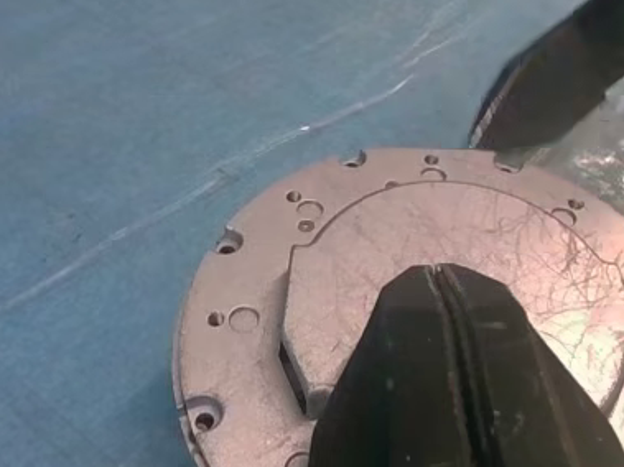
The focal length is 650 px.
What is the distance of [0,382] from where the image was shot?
136 mm

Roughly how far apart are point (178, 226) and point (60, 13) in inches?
4.58

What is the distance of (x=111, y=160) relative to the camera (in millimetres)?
185

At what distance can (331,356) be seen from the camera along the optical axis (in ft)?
0.33

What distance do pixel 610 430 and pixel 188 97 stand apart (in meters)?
0.17

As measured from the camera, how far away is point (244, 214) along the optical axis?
0.13 metres

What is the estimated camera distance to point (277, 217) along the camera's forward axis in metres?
0.13

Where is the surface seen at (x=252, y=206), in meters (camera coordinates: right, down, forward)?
(-0.012, -0.005, 0.129)

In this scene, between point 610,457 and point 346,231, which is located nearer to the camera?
point 610,457

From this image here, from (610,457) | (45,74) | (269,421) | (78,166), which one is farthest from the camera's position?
(45,74)

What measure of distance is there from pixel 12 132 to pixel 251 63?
0.257 feet

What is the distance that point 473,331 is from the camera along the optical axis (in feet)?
0.24

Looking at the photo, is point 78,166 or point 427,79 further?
point 427,79

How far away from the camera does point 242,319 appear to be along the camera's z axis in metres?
0.11

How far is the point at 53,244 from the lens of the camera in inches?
6.40

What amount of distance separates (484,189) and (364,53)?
0.12 m

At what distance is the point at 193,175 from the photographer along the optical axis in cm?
18.3

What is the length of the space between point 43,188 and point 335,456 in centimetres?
13.7

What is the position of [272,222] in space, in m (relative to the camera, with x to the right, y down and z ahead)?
(-0.008, -0.002, 0.126)

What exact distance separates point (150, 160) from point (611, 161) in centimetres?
13.9

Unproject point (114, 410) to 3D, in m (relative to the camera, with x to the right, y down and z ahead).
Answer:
(-0.040, 0.036, 0.133)

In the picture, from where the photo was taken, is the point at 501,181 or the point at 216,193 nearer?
the point at 501,181

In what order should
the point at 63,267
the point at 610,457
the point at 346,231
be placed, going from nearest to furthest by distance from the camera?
the point at 610,457 < the point at 346,231 < the point at 63,267
